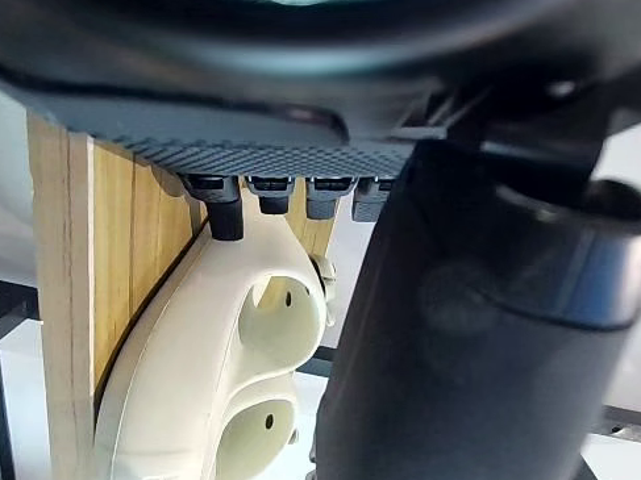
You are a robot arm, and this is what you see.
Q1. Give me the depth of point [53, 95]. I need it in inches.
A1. Approx. 1.9 in.

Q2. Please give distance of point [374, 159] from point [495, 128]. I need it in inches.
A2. Approx. 0.9 in.

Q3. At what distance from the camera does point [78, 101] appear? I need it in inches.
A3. Approx. 2.0 in.

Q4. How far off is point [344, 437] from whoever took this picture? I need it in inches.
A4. Approx. 2.3 in.

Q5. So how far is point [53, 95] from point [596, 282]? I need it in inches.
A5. Approx. 2.7 in.

